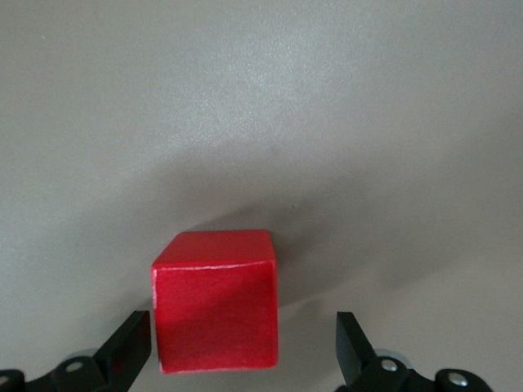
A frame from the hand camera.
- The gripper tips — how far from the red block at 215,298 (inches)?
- 2.0 inches.
